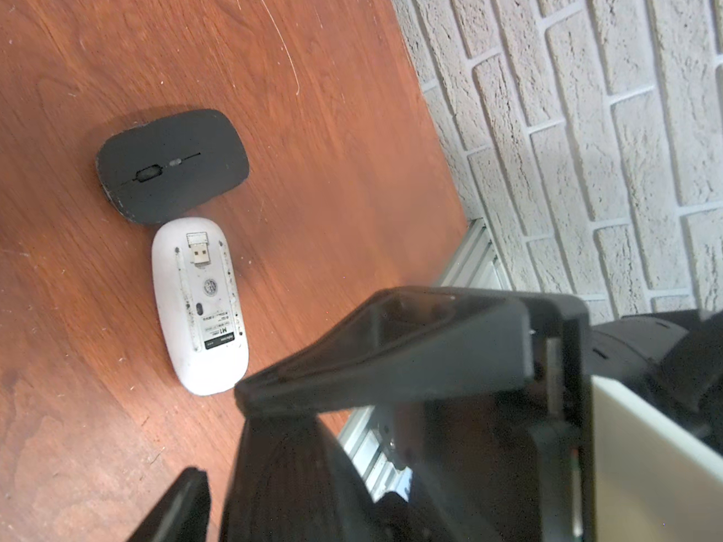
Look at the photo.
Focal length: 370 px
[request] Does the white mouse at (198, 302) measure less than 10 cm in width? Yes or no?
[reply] yes
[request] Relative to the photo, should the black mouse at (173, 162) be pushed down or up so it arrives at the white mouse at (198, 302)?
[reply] down
